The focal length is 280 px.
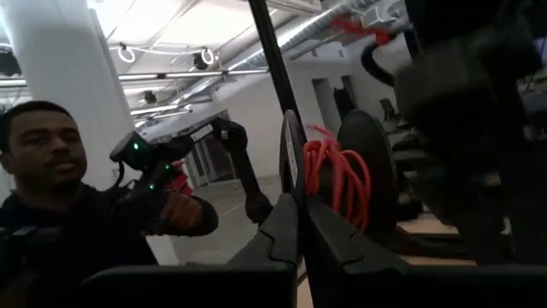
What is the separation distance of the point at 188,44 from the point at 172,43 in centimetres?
27.5

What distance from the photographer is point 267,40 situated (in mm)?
717

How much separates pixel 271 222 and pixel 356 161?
7.2 centimetres

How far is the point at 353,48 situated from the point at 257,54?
202.8 centimetres

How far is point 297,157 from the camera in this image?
0.351 feet

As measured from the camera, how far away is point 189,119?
5.82m

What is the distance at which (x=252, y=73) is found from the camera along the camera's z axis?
222.58 inches

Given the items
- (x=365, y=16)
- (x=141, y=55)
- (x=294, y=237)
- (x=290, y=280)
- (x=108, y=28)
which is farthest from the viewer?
(x=365, y=16)

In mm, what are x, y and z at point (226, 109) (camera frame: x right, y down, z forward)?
(-1023, -970, 5809)

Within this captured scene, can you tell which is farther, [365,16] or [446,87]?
[365,16]

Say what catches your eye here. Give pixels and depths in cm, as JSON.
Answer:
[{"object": "person", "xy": [59, 197], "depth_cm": 63.9}, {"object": "small black spool", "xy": [359, 162], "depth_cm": 13.1}]

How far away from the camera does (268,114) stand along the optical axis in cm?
571.0

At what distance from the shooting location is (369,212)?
12.8 centimetres

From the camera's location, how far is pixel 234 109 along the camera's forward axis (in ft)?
19.02

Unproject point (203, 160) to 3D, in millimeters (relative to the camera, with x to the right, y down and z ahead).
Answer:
(-1507, 101, 5815)

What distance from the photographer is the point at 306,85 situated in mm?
5698

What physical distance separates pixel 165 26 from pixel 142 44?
0.51m

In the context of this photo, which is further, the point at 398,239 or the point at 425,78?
the point at 398,239
